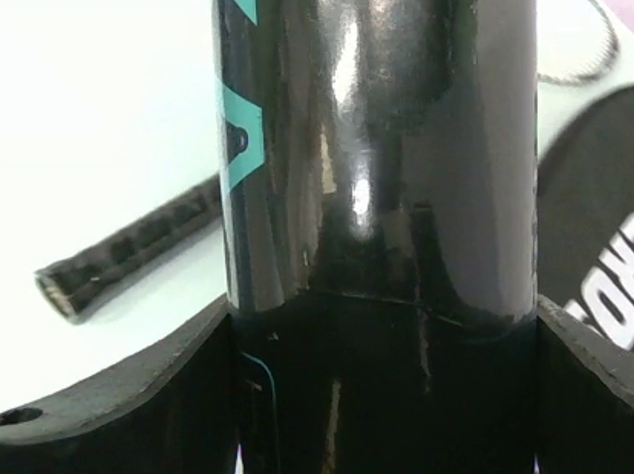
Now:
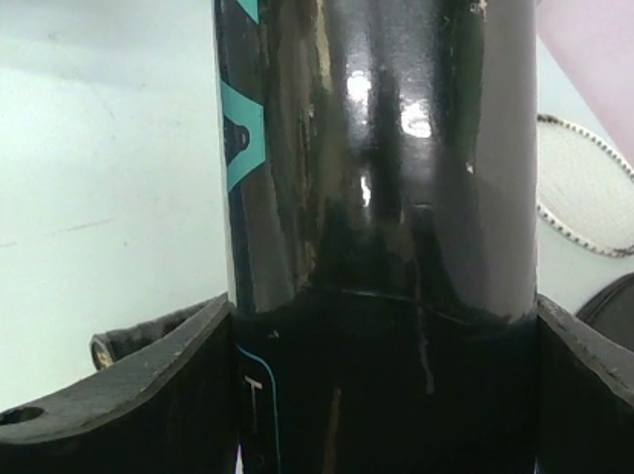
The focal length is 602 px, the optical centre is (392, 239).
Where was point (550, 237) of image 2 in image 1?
hidden
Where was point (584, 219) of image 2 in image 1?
[543, 51]
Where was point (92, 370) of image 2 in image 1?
[50, 305]
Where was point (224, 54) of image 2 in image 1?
on the gripper
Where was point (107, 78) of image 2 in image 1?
out of view
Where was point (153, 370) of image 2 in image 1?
on the gripper
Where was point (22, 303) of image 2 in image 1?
out of view
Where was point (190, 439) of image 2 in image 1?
on the gripper
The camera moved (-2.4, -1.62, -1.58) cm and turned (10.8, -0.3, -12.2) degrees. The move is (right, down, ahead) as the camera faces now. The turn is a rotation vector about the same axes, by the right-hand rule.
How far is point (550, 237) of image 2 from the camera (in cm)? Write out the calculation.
In image 1: hidden, so can't triangulate
Estimated depth ≈ 57.2 cm
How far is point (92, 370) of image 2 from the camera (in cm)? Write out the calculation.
In image 1: (50, 305)
Lens distortion: small
Without the rotation = (50, 305) rotated by (-10.8, 0.3, 12.2) degrees = (26, 345)
Parallax in x = 26 - 92 = -66 px
Pixels from centre = 26 - 392 = -366 px
Depth = (focal length * move right - pixels from centre * move ahead) / parallax = (602 * (-2.4) - (-366) * (-1.58)) / (-66) = (-1444.8 - 578.28) / (-66) = -2023.08 / (-66) = 30.7 cm
